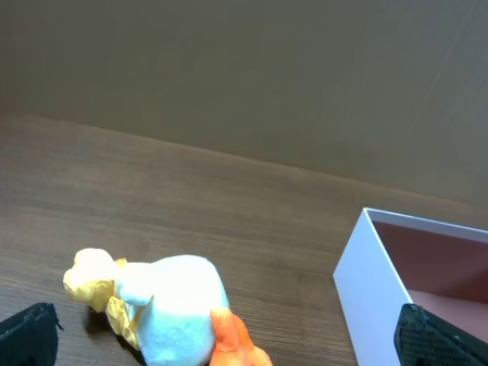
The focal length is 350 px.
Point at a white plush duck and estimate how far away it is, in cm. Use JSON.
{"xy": [157, 298], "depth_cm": 24.1}
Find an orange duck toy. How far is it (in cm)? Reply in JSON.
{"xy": [241, 365], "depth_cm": 24.2}
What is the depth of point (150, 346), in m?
0.244
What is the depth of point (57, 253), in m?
0.346
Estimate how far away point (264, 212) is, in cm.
48.2
